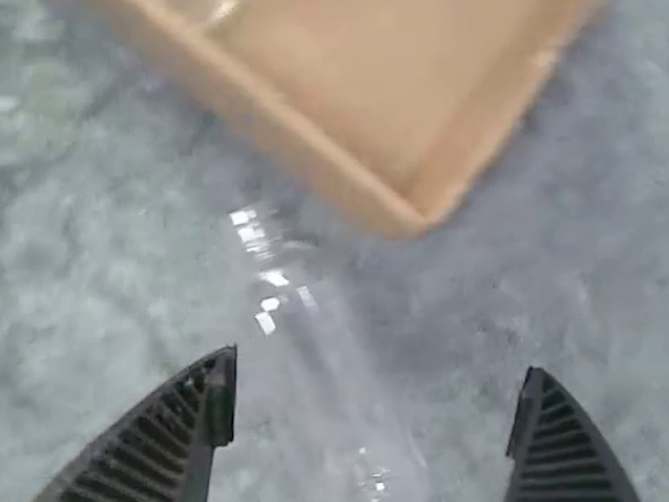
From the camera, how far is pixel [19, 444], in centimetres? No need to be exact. 20 cm
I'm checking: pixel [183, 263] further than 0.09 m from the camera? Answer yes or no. yes
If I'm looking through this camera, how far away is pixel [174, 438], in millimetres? 107 mm
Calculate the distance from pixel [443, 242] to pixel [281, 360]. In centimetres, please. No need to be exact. 8 cm
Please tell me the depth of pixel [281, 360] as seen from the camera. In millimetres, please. 224 mm
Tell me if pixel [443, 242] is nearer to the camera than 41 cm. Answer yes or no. yes
